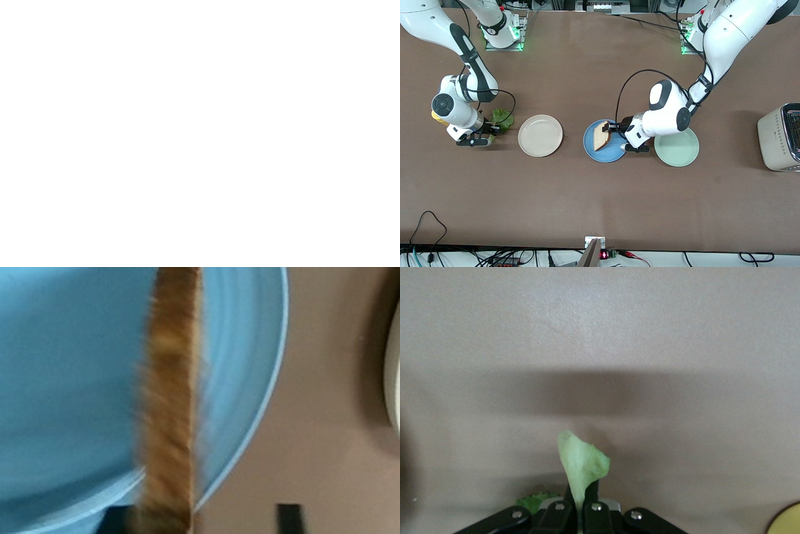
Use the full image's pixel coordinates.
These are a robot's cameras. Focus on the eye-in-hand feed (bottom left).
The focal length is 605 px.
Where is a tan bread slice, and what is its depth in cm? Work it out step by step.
Pixel: (167, 445)
Edge pixels: (141, 449), (195, 451)
Size in the image = sqrt((195 - 141)**2 + (451 - 449)**2) = 54 px
True size ~ 1.4 cm
Distance from the camera = focal length * true size / size in the image = 605 * 1.4 / 54 = 15.7 cm
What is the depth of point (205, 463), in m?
0.30
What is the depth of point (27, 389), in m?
0.23
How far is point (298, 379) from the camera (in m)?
0.34
